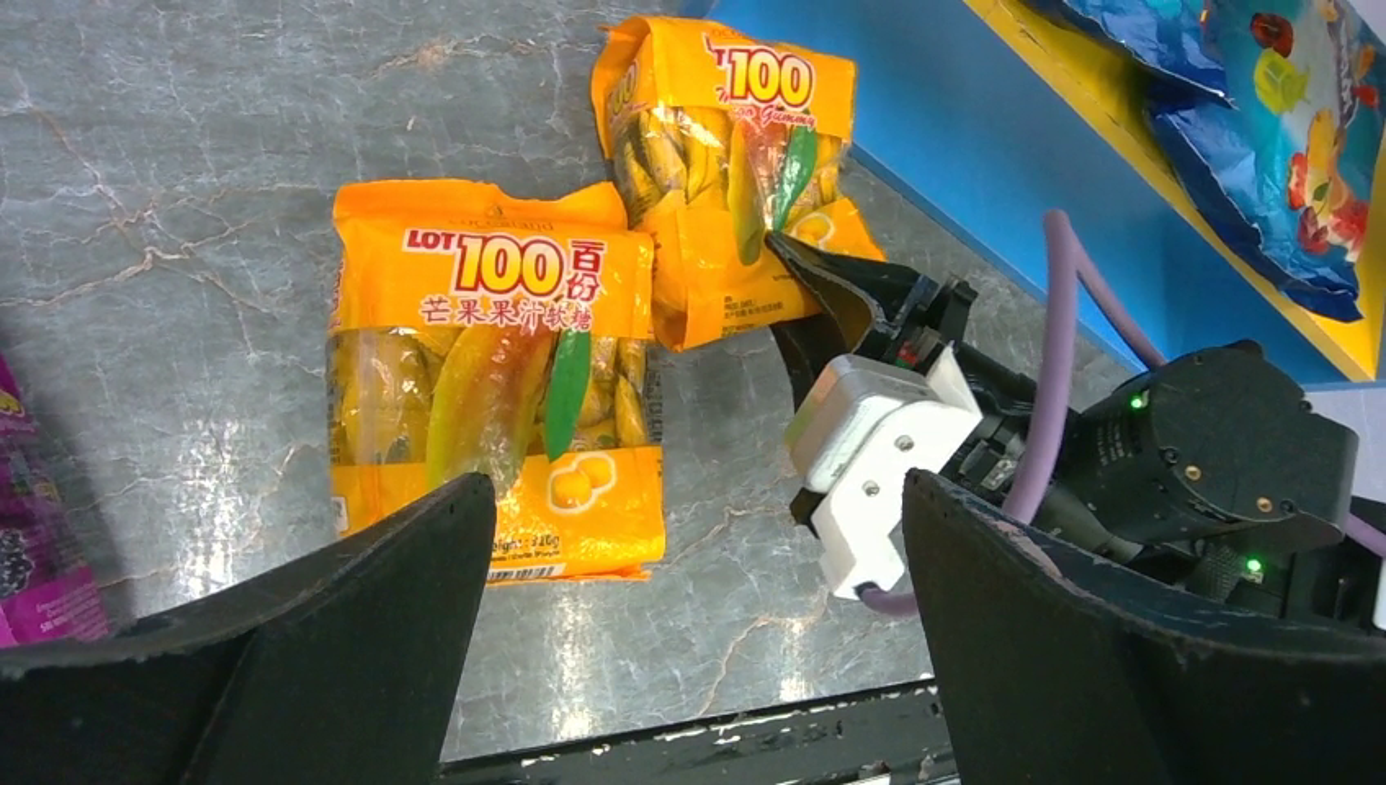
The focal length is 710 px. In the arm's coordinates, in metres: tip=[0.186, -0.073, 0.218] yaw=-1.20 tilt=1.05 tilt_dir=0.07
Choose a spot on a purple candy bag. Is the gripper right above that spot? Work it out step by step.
Purple candy bag: pixel (49, 601)
Spot straight below the gripper: (530, 473)
Offset right in the image: about -0.149 m
Offset up in the image: about -0.040 m
Image right, in the arm's axes = (cos(yaw), sin(yaw)) = (cos(-1.20), sin(-1.20)) = (0.362, -0.932)
Image up, in the arm's axes = (-sin(yaw), cos(yaw)) = (0.932, 0.362)
Move = offset right * image right + offset up * image up = -0.149 * (0.362, -0.932) + (-0.040) * (0.932, 0.362) = (-0.091, 0.124) m
Goal = tip + move = (0.186, -0.073) + (-0.091, 0.124) = (0.095, 0.051) m
Distance to move = sqrt((-0.091)^2 + 0.124^2) = 0.154 m
Lined up (within 0.02 m)? 0.154 >= 0.02, so no
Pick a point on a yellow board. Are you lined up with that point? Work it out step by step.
Yellow board: pixel (1089, 74)
Spot straight below the gripper: (530, 473)
Offset right in the image: about 0.251 m
Offset up in the image: about 0.192 m
Image right, in the arm's axes = (cos(yaw), sin(yaw)) = (cos(-1.20), sin(-1.20)) = (0.362, -0.932)
Image up, in the arm's axes = (-sin(yaw), cos(yaw)) = (0.932, 0.362)
Move = offset right * image right + offset up * image up = 0.251 * (0.362, -0.932) + 0.192 * (0.932, 0.362) = (0.270, -0.164) m
Goal = tip + move = (0.186, -0.073) + (0.270, -0.164) = (0.456, -0.237) m
Distance to move = sqrt(0.270^2 + (-0.164)^2) = 0.316 m
Lined up (within 0.02 m)? 0.316 >= 0.02, so no
